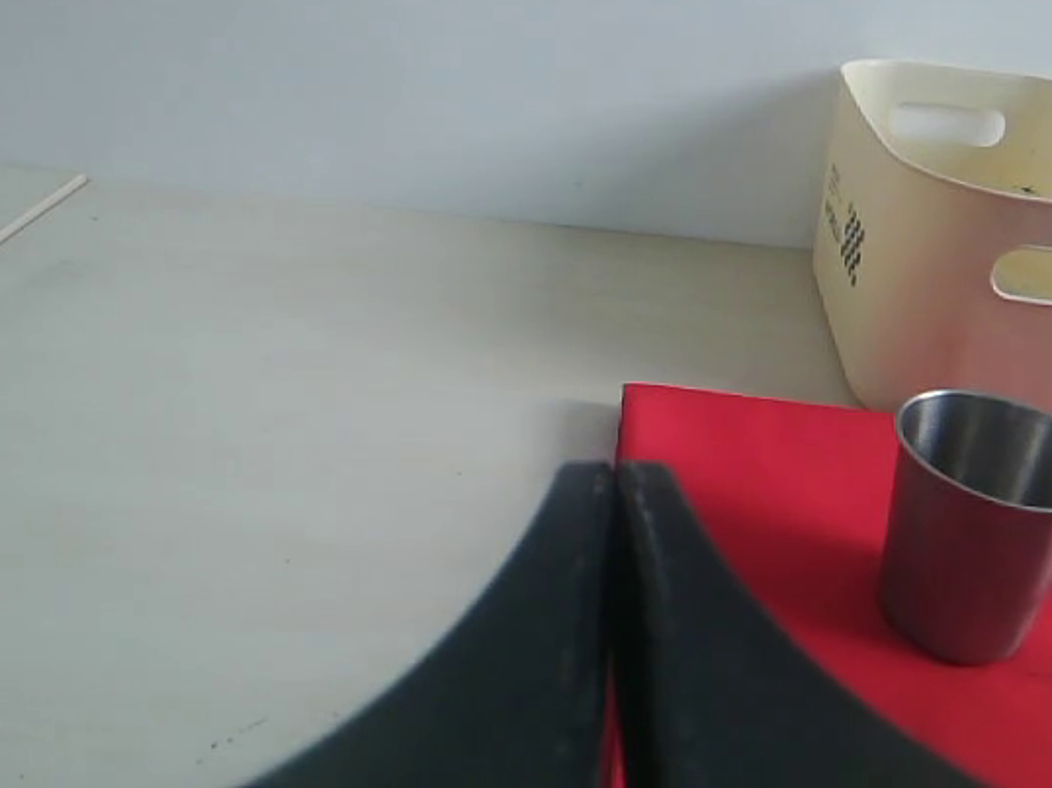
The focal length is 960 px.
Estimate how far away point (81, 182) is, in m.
0.694
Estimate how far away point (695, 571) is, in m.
0.089
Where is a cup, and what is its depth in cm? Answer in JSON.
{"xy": [980, 534], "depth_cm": 33.0}
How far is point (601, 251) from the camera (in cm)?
67.5
